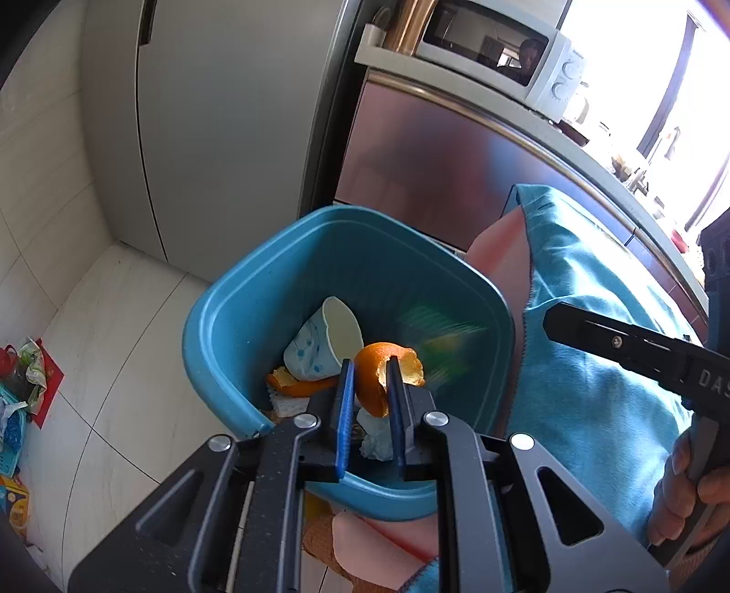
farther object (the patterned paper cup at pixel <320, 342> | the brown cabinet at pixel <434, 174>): the brown cabinet
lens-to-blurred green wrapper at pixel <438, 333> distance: 26 cm
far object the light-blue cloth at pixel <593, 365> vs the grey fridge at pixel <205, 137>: the grey fridge
